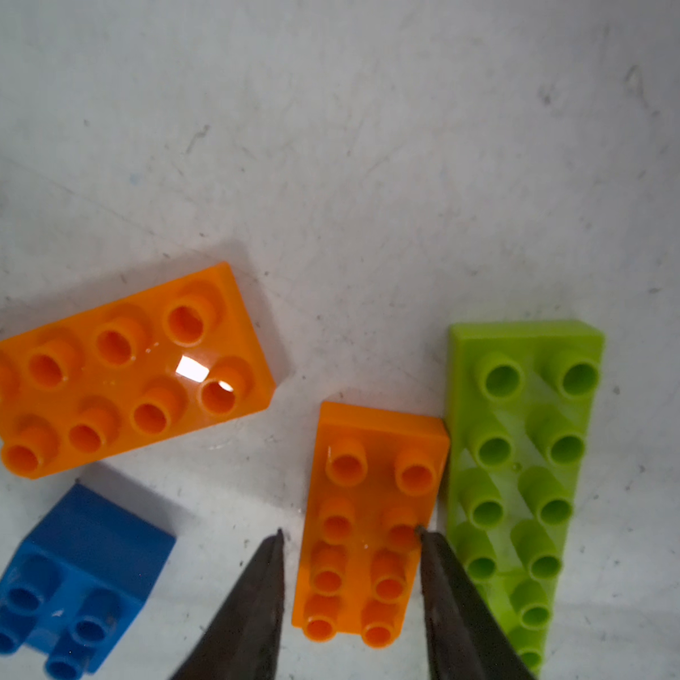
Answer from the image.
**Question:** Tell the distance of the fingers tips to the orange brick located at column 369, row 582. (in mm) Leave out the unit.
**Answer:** 11

